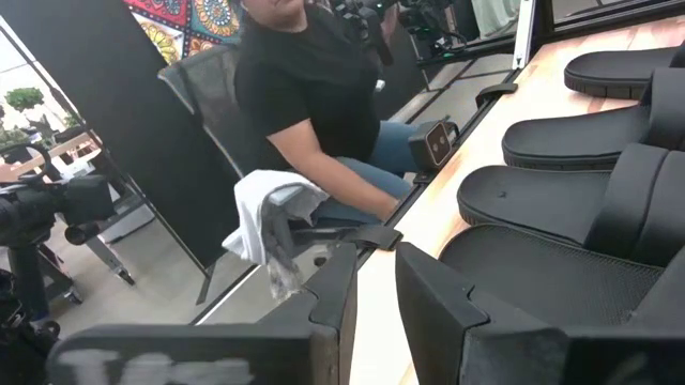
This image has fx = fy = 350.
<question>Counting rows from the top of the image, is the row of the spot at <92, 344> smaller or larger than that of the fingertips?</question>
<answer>Larger.</answer>
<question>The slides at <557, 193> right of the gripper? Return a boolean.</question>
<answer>True</answer>
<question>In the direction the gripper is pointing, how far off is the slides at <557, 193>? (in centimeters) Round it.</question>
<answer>17 centimeters.</answer>
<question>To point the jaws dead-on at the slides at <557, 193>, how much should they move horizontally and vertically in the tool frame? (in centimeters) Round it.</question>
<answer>17 centimeters to the right and 4 centimeters down.</answer>
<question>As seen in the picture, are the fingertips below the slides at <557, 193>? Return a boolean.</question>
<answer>True.</answer>
